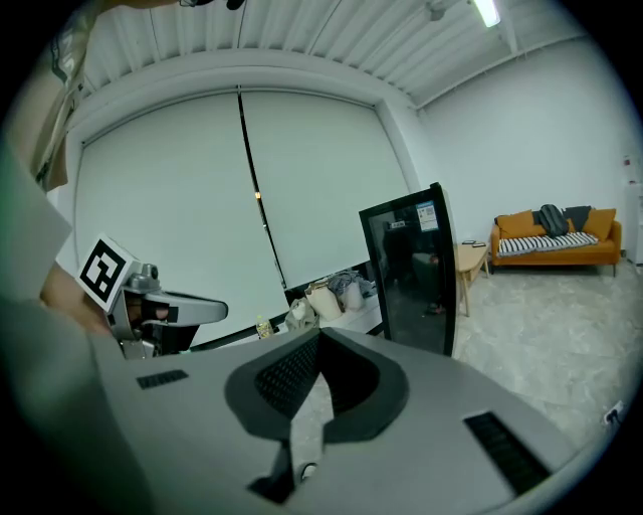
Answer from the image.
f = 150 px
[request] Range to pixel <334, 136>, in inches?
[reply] 52.4 inches
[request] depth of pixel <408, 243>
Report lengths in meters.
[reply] 0.587 meters
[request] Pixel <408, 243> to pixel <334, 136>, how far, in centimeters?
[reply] 140.4 centimeters
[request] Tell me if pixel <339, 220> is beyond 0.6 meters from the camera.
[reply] yes
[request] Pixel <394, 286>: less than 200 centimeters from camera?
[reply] yes
